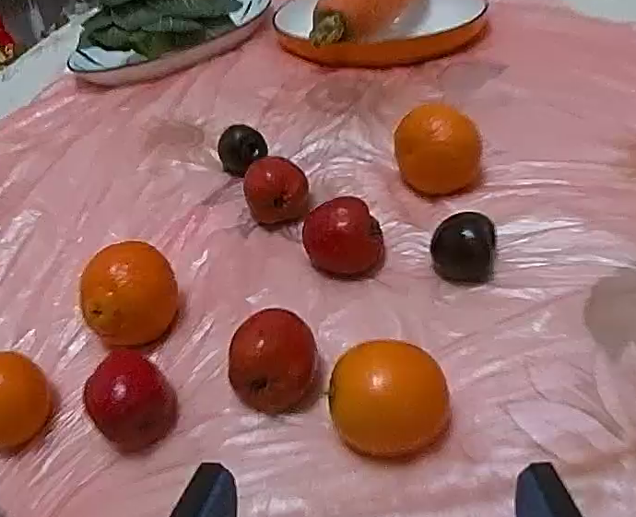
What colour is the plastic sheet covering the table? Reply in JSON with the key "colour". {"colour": "pink"}
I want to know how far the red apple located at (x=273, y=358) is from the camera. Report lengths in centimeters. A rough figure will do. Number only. 18
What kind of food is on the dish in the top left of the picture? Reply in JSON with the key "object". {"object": "leafy green vegetables"}
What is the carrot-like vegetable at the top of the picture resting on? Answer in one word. plate
